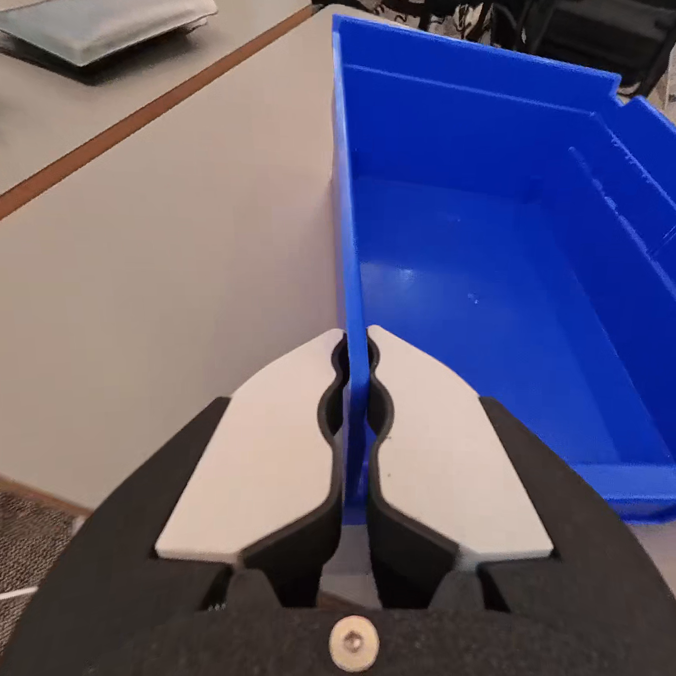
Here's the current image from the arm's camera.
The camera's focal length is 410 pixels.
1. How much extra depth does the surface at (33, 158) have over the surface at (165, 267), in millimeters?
Close to 60 millimetres.
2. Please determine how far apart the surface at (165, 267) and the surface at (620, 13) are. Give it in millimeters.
Straight line: 1916 millimetres.
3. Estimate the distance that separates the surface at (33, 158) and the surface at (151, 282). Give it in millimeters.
I'd say 161 millimetres.
